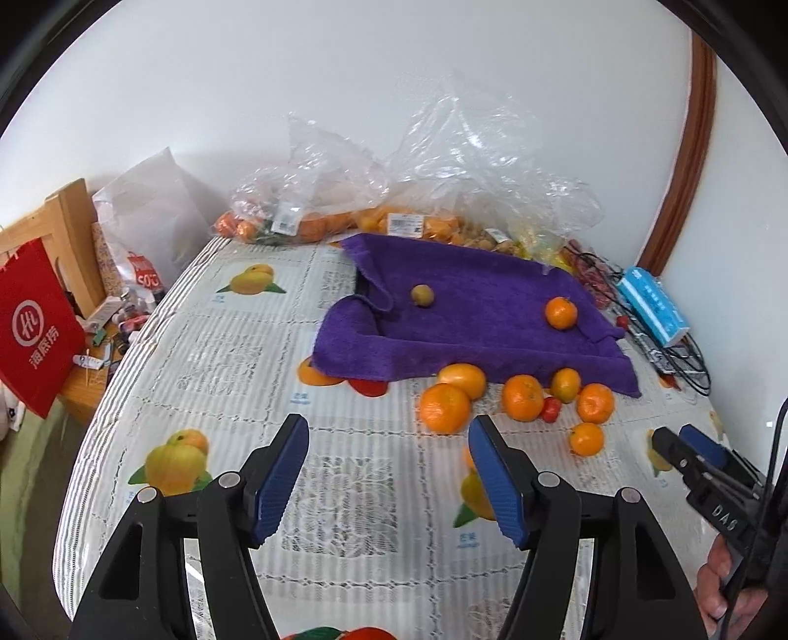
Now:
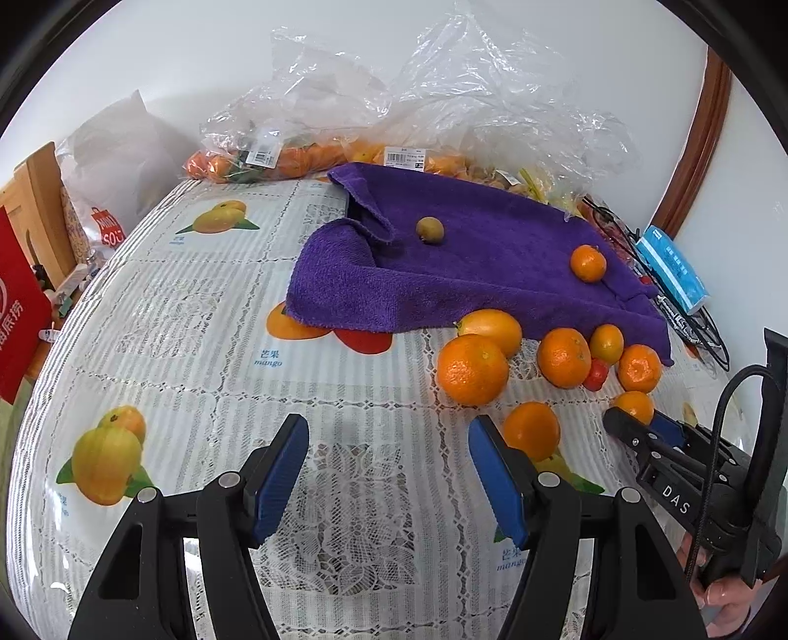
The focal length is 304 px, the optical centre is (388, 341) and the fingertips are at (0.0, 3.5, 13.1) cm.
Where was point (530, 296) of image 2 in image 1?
[492, 352]
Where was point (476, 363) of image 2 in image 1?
[443, 405]
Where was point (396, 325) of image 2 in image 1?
[391, 376]
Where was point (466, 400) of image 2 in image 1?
[439, 430]
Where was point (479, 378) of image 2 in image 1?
[446, 415]
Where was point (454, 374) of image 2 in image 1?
[428, 412]
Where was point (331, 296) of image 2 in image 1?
[344, 355]
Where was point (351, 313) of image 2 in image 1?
[359, 367]
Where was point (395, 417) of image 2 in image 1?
[388, 440]
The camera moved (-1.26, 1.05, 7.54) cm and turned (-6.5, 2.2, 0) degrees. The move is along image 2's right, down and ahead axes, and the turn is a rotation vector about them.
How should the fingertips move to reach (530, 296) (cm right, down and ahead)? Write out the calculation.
In image 1: (492, 352)
Lens distortion: too large to triangulate
Depth by eye: about 19.0 cm
Right of the camera: about 9.7 cm
Down from the camera: about -3.1 cm
From the fingertips = (right, down, depth) - fingertips = (9.7, -3.1, 19.0) - (0.0, 3.5, 13.1) = (9.7, -6.6, 5.9) cm
Between the fingers? no
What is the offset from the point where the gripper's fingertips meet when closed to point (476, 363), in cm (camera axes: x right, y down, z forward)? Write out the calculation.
In image 1: (443, 405)
Lens distortion: small
Without the rotation = (443, 405) rotated by (6.5, -2.2, 0) degrees = (430, 369)
Disparity in x = 430 - 476 = -46 px
Pixels from centre = 430 - 388 = 42 px
Depth = (focal length * move right - pixels from centre * move ahead) / disparity = (304 * (-1.26) - 42 * 7.54) / (-46) = (-383.04 - 316.68) / (-46) = -699.72 / (-46) = 15.2 cm
Right of the camera = (x - centre x) * depth / focal length = (476 - 388) * 15.2 / 304 = 4.4 cm
Down from the camera = (y - centre y) * depth / focal length = (363 - 341) * 15.2 / 304 = 1.1 cm
From the fingertips = (right, down, depth) - fingertips = (4.4, 1.1, 15.2) - (0.0, 3.5, 13.1) = (4.4, -2.4, 2.1) cm
Between the fingers? no
